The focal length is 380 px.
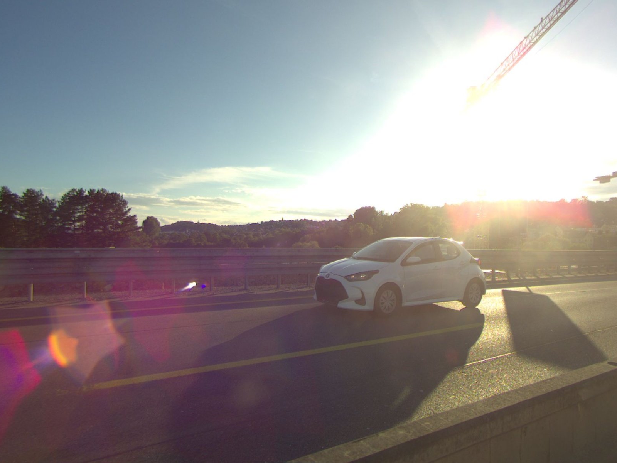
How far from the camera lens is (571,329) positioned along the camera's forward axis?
6378mm

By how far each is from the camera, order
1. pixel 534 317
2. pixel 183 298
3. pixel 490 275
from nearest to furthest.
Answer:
pixel 534 317
pixel 183 298
pixel 490 275

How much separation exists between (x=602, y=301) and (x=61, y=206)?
8641 cm

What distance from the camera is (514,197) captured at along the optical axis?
1744 cm

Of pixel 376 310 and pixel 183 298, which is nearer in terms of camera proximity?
pixel 376 310

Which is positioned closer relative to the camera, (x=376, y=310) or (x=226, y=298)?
(x=376, y=310)

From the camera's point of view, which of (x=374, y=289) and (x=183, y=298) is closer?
(x=374, y=289)

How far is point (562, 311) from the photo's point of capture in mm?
7784

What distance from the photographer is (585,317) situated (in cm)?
744

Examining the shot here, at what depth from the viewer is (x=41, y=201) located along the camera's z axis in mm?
73275

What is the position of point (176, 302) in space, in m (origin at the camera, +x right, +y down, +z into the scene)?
(-2.72, 1.40, 7.70)

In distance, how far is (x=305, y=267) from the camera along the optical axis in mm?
11324

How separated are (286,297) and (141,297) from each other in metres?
3.26

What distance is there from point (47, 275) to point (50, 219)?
79.4 m

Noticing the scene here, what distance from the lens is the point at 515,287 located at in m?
11.4

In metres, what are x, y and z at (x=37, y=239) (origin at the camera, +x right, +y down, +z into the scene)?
(-52.50, 1.45, 71.65)

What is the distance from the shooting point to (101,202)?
75.1 metres

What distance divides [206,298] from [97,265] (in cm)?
268

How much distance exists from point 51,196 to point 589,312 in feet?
295

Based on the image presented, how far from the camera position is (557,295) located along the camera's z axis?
10120 mm

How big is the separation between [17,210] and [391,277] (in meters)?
90.1

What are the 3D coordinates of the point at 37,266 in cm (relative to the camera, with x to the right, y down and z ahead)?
(-585, 74, 799)

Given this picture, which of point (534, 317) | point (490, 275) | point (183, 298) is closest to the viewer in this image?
point (534, 317)
